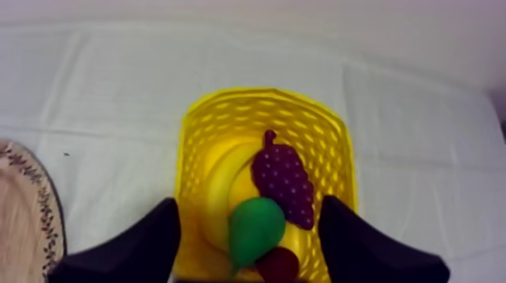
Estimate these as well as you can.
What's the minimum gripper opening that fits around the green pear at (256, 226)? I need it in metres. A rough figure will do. About 0.06 metres.
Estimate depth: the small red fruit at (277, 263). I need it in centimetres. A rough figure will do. About 30 centimetres.
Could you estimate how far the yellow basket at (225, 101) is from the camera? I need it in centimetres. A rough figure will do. About 30 centimetres.
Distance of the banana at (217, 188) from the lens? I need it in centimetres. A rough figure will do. About 35 centimetres.
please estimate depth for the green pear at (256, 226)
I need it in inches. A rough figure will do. About 12 inches.
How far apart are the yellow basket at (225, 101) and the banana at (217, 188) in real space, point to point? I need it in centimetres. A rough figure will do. About 11 centimetres.
